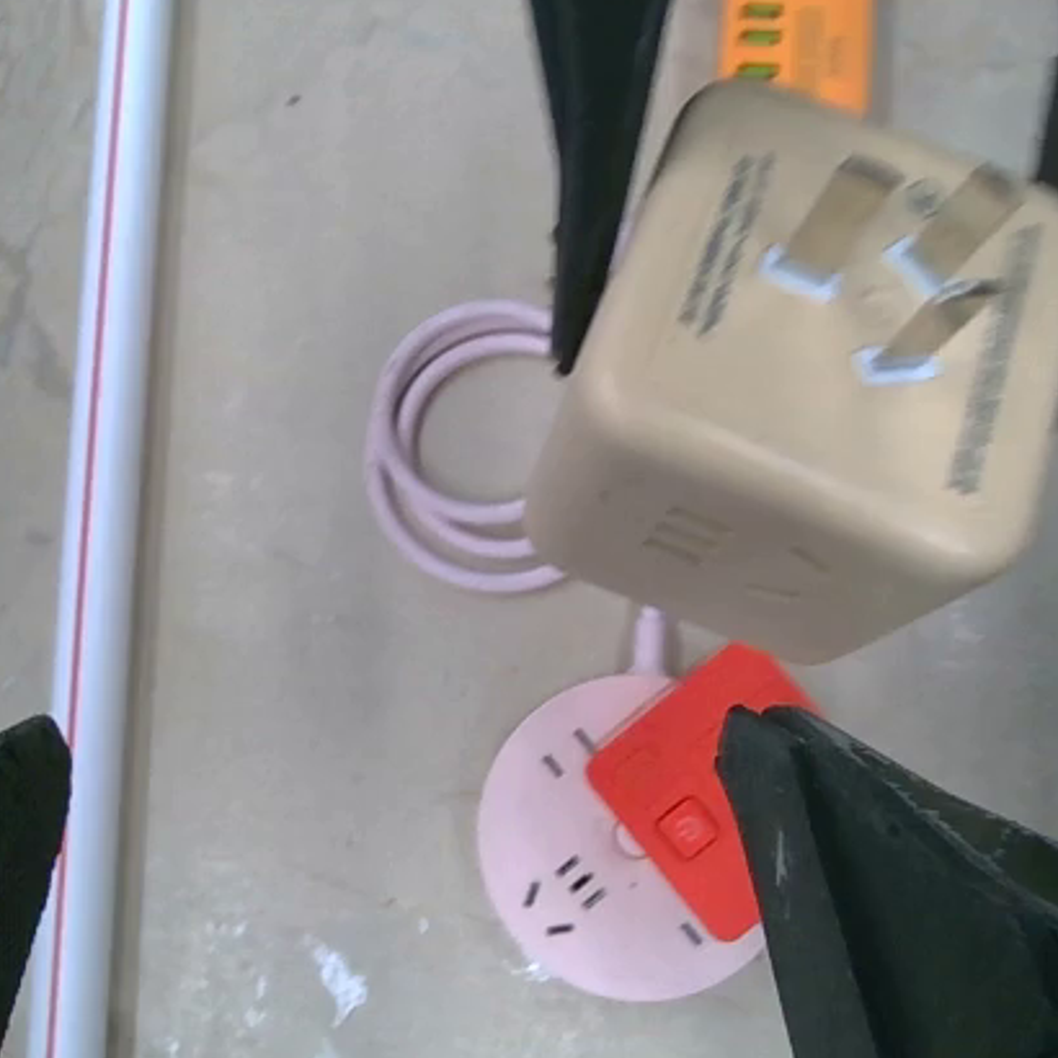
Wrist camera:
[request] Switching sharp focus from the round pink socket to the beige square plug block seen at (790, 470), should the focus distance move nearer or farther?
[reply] Nearer.
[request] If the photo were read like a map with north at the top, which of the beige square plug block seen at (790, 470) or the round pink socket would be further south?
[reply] The round pink socket.
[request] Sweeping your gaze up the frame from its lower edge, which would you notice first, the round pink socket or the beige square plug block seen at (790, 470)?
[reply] The round pink socket.
